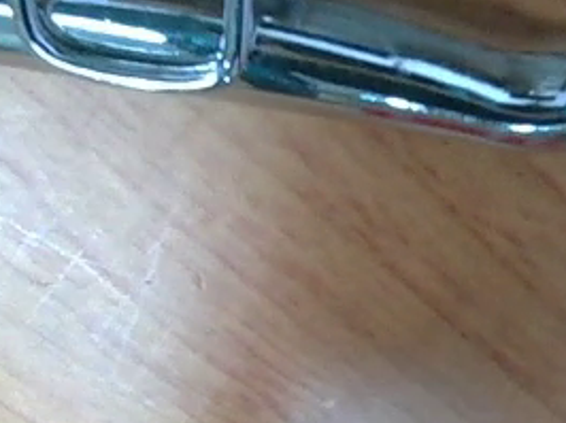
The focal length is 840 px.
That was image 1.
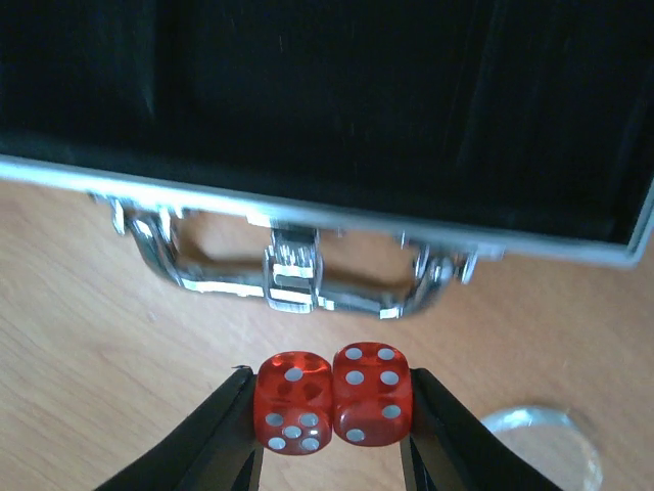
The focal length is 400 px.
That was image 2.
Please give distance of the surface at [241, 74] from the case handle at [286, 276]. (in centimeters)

6.7 cm

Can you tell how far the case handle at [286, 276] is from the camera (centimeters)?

14.0 cm

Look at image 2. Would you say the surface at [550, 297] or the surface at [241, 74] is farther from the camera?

The surface at [550, 297]

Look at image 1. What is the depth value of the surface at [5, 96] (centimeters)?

9.2 cm

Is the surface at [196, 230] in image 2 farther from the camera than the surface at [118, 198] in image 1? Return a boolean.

True

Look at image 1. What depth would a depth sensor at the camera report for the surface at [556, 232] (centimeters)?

8.7 cm

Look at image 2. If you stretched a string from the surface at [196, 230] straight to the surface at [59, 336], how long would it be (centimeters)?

8.2 cm

